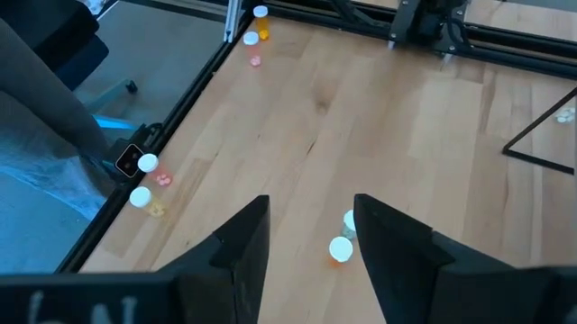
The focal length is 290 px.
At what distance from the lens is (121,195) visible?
1.455 ft

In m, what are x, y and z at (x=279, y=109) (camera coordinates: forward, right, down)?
(0.512, -0.013, -0.089)

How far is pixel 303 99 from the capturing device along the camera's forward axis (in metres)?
0.52

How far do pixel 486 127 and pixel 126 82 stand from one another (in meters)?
1.78

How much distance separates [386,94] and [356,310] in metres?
0.35

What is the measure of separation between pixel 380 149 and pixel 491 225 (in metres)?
0.18

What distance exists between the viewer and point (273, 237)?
40.3cm

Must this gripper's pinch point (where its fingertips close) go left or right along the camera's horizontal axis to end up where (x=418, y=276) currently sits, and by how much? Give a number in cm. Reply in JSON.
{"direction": "right", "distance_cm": 1.9}

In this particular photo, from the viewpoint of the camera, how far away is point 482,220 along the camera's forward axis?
0.39m

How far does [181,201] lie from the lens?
439mm

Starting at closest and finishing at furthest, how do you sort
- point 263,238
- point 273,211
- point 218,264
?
point 218,264 < point 263,238 < point 273,211

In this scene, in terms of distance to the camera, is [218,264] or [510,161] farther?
[510,161]

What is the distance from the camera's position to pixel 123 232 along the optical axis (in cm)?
42.0

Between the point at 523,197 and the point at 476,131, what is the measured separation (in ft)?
0.39

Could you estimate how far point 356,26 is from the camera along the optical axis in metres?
0.58

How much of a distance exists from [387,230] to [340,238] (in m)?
0.27

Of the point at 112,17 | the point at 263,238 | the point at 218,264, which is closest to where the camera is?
the point at 218,264

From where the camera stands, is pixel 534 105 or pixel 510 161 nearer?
pixel 510 161

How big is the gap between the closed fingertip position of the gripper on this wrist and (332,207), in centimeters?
31.8

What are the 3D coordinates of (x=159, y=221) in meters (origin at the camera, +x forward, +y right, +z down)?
(0.425, -0.189, 0.093)

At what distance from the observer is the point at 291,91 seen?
53.1cm

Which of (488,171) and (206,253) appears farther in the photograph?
(488,171)

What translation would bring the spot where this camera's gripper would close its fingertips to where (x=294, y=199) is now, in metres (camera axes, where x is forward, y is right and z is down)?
(0.319, 0.000, 0.041)

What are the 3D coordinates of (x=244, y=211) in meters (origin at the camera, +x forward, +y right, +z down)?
(0.090, -0.013, 0.016)

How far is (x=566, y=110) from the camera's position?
44.9 cm

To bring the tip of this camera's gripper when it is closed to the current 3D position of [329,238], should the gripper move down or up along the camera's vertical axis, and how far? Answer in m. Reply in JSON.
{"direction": "down", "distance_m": 0.091}

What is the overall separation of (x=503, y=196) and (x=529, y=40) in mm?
329
